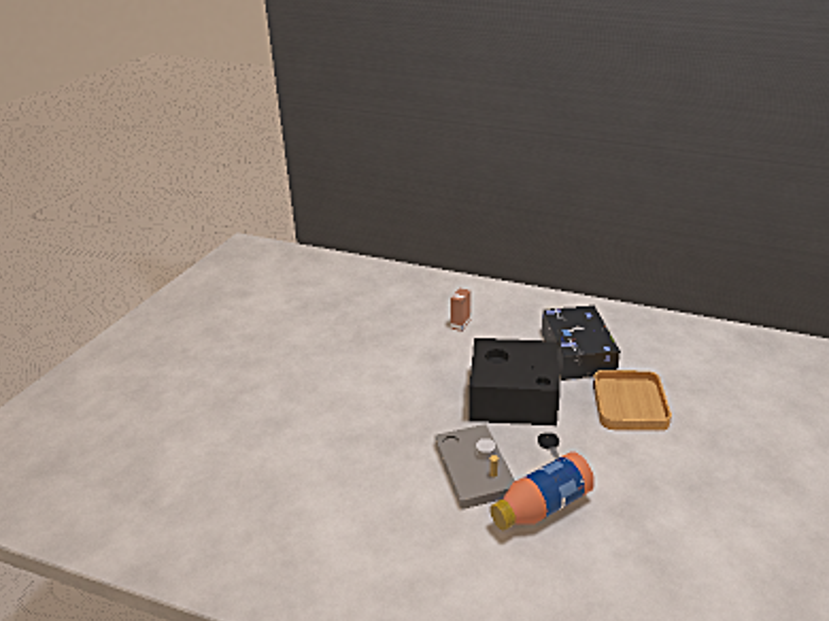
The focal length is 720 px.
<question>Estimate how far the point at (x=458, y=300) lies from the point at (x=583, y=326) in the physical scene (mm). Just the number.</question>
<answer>193</answer>
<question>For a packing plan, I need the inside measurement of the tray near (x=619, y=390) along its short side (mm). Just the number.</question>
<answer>86</answer>
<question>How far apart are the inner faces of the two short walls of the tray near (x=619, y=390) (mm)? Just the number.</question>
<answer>99</answer>
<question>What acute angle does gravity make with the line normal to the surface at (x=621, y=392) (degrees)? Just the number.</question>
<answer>0</answer>
